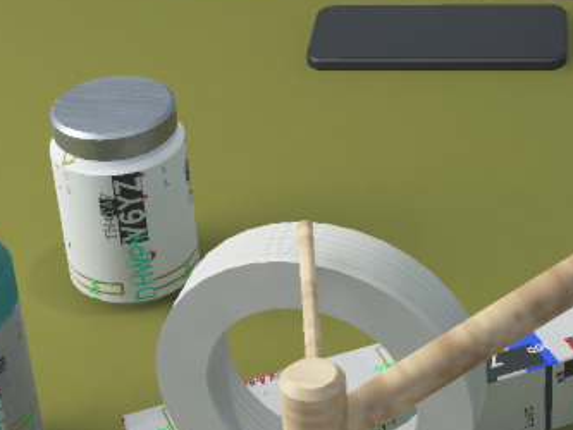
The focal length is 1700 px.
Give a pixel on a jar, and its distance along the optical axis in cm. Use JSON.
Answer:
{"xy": [124, 190], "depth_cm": 79.5}

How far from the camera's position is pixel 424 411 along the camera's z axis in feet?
1.914

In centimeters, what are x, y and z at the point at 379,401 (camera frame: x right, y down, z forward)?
(2.1, 4.2, 38.3)

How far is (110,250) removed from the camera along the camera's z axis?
81.3cm

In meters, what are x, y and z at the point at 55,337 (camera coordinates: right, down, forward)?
(-0.111, 0.059, 0.820)

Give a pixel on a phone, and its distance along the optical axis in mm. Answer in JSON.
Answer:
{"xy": [439, 38], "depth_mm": 1033}

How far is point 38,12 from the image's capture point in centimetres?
112.3

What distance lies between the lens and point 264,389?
718 millimetres

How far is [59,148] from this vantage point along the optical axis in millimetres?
806

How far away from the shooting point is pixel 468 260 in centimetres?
85.1

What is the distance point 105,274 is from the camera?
0.822 m

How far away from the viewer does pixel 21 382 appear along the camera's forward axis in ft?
2.292
